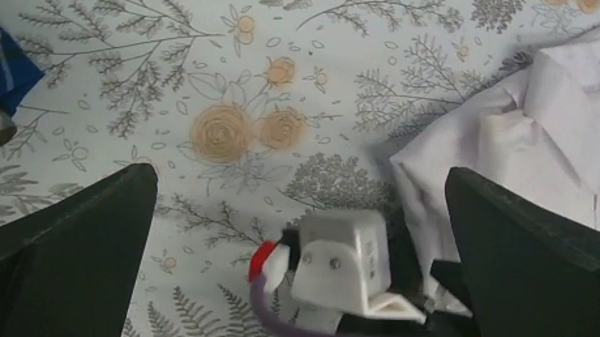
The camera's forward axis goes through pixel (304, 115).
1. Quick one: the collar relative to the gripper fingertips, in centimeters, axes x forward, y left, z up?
24.5, -21.0, 5.2
